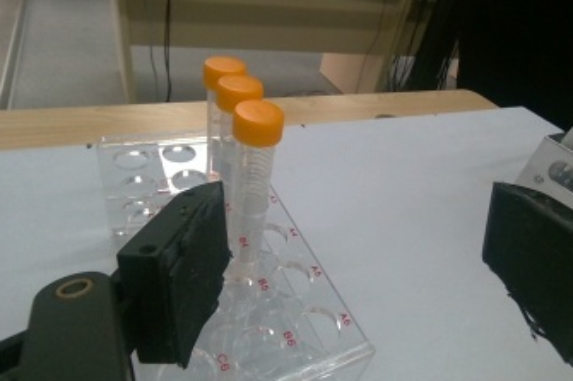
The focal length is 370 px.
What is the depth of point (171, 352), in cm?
6.9
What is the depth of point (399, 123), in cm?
44.6
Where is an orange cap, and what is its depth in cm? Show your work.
Location: (259, 118)
Opposite edges: (233, 123), (283, 123)
Size in the image = 283 - 233 = 50 px
Actual size: about 2.0 cm
Depth = focal length * actual size / size in the image = 370 * 2.0 / 50 = 14.8 cm
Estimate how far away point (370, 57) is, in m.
1.783
